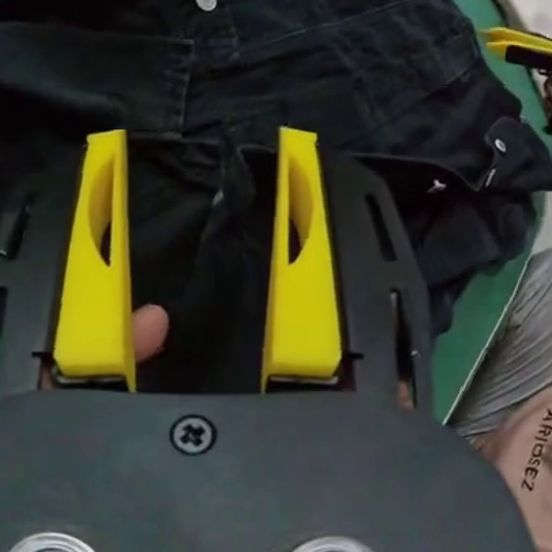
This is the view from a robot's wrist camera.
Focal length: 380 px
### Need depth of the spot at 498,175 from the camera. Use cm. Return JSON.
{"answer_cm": 40.5}

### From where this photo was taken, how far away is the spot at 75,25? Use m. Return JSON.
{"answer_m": 0.170}

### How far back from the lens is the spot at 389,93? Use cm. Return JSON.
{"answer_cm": 34.9}

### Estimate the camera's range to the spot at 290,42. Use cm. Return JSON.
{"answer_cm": 28.4}

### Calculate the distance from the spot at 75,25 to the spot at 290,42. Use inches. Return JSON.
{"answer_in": 7.3}

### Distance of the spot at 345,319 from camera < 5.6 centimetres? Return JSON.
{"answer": false}

